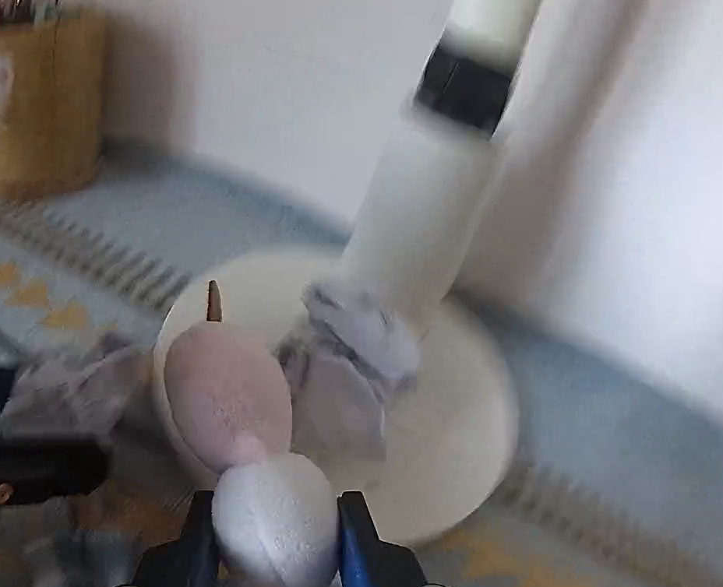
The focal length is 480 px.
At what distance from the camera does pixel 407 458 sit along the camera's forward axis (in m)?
0.17

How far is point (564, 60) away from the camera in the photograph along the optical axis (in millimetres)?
197

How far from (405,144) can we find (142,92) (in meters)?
0.22

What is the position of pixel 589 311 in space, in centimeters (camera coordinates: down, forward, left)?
(0.5, 25.2, -13.0)

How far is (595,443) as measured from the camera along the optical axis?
0.23 m

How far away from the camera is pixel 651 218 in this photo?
8.44 inches

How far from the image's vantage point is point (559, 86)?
0.20 metres

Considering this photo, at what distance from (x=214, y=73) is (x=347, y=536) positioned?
0.893ft

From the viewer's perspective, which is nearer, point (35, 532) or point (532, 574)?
point (35, 532)

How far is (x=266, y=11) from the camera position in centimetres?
23.6

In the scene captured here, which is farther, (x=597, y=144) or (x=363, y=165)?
(x=363, y=165)

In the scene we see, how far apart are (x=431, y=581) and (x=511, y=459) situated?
0.07 m

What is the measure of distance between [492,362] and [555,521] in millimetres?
81

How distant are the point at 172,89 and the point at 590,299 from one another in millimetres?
285

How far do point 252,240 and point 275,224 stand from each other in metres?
0.02

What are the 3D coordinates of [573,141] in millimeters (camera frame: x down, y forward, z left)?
(-78, 215, -107)

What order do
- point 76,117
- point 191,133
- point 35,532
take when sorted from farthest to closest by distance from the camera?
point 191,133 → point 76,117 → point 35,532

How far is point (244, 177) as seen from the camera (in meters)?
0.30

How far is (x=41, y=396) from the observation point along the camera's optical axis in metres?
0.12

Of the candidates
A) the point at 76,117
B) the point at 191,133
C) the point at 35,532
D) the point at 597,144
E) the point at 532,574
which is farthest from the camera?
the point at 191,133

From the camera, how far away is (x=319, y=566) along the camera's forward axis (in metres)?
0.09

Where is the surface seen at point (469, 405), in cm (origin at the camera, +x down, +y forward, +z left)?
(4.6, 19.9, -4.7)
